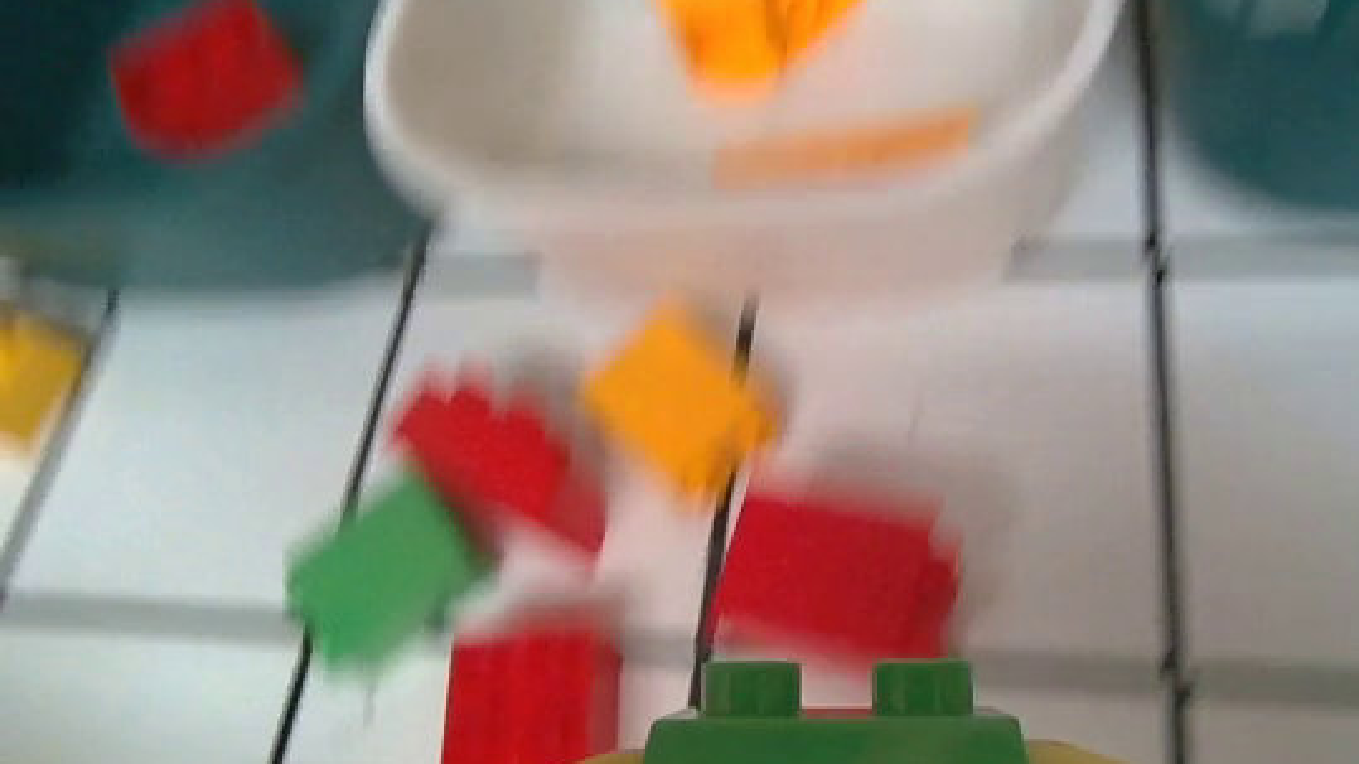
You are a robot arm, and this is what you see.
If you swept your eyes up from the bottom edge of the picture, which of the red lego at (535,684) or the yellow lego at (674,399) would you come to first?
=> The red lego.
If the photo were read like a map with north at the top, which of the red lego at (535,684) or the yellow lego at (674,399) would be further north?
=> The yellow lego.
